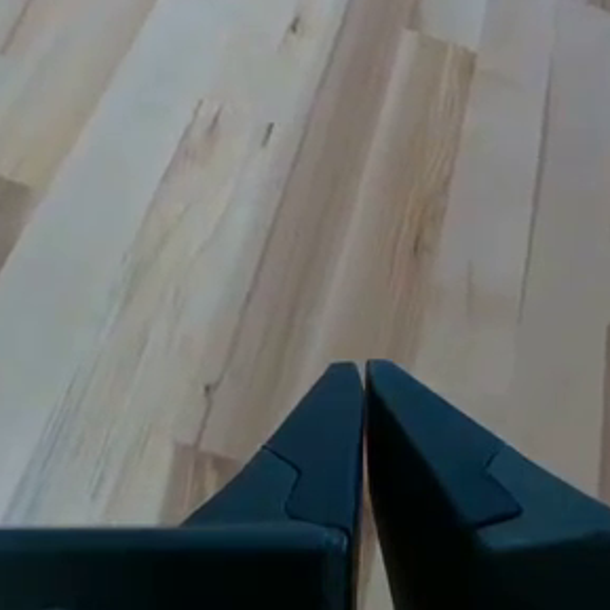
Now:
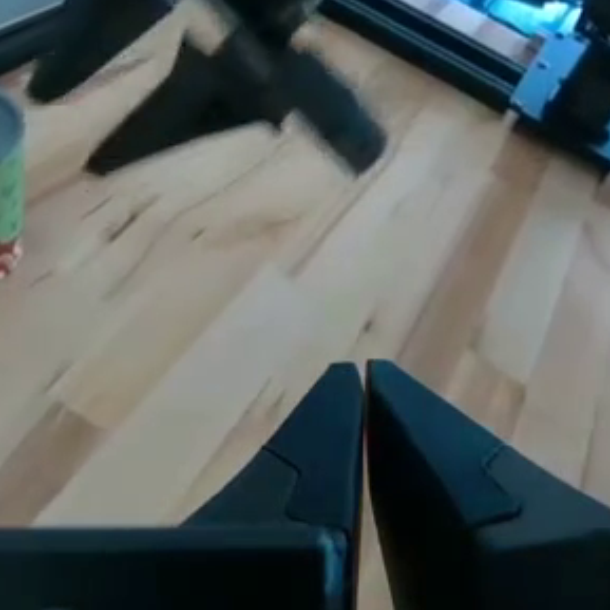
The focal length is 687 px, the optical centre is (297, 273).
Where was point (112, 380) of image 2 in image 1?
[32, 137]
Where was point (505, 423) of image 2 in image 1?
[457, 93]
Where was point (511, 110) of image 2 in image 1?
out of view
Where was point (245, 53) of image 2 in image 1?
out of view
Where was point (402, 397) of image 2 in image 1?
on the gripper
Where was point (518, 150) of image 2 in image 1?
out of view
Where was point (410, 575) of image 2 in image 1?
on the gripper
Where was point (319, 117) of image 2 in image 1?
out of view
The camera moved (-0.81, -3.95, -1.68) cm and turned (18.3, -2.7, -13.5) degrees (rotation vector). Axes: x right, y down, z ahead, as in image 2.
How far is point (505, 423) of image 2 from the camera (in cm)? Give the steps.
In image 1: (457, 93)
Lens distortion: small
Without the rotation = (457, 93) rotated by (-18.3, 2.7, 13.5) degrees = (499, 359)
Parallax in y = 359 - 423 = -64 px
Pixels from centre = 359 - 273 = 86 px
Depth = (focal length * move down - pixels from centre * move ahead) / parallax = (687 * (-3.95) - 86 * (-1.68)) / (-64) = (-2713.65 - (-144.48)) / (-64) = -2569.17 / (-64) = 40.1 cm
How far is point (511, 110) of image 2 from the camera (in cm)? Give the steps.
In image 1: out of view, so can't triangulate
Depth by eye: about 62.1 cm
